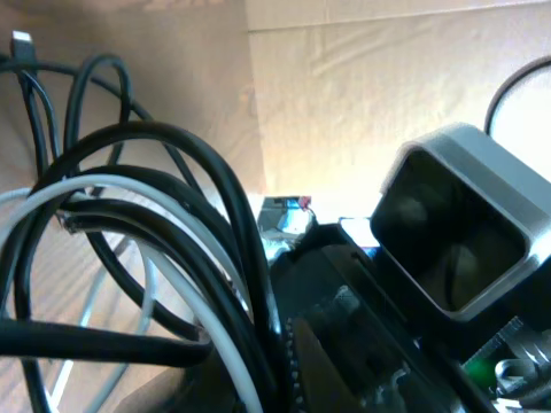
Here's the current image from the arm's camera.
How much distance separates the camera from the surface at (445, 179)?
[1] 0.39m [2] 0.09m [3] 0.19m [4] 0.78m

2

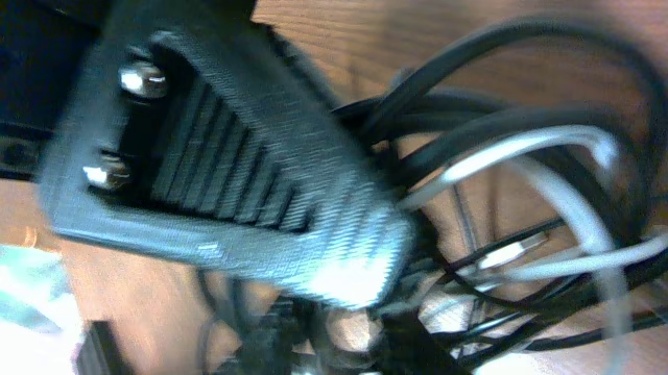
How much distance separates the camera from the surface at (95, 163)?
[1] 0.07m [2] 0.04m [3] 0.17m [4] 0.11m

1

